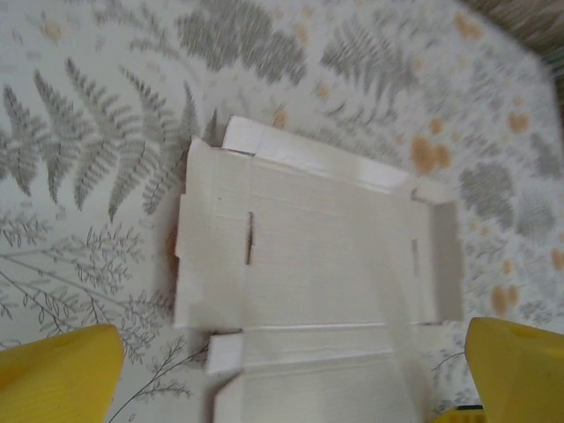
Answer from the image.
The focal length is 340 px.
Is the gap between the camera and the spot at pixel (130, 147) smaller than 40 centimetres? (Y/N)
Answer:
Y
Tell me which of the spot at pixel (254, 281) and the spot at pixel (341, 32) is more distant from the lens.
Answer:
The spot at pixel (341, 32) is further.
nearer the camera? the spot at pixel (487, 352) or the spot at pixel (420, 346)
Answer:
The spot at pixel (487, 352) is the nearer one.
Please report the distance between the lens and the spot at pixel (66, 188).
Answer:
About 20 centimetres.
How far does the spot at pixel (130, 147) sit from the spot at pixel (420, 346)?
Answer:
Estimated: 32 centimetres.
